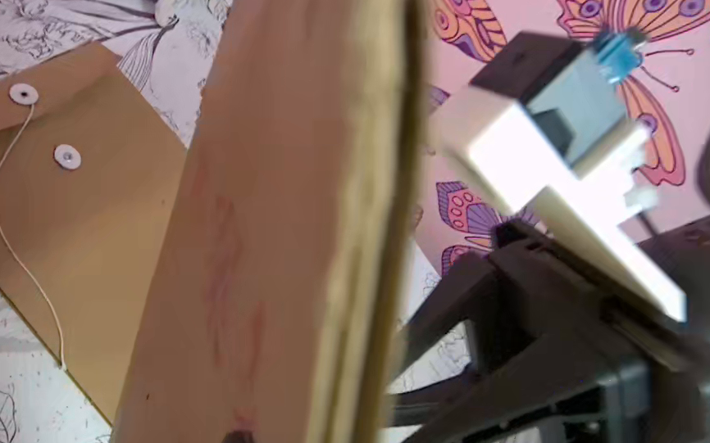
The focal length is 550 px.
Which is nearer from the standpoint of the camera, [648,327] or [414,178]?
[414,178]

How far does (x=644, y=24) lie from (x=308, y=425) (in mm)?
692

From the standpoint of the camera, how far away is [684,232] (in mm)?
244

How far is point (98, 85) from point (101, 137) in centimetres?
6.0

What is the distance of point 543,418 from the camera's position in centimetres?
18.9

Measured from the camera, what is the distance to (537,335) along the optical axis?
21.9 cm

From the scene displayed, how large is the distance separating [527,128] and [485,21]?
0.590m

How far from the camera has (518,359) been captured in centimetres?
19.9

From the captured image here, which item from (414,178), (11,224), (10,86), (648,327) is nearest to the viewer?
(414,178)

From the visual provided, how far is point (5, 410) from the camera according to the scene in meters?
0.347

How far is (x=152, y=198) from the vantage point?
19.80 inches

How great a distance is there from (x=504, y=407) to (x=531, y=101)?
0.091 metres

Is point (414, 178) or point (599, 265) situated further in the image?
point (599, 265)

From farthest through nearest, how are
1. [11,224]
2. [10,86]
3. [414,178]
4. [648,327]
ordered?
1. [10,86]
2. [11,224]
3. [648,327]
4. [414,178]

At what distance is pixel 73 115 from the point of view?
474 mm

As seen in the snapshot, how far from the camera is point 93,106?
0.495 m

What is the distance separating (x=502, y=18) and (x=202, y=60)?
37.1 cm

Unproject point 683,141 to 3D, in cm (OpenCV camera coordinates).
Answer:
(35.3, -8.9, 67.6)

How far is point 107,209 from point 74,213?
32mm

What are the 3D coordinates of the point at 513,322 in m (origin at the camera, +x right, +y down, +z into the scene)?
(0.059, 0.035, 0.236)

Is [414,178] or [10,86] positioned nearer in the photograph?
[414,178]

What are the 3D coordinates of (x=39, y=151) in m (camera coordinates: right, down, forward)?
(-0.273, -0.056, 0.434)

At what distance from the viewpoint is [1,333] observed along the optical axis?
361 millimetres
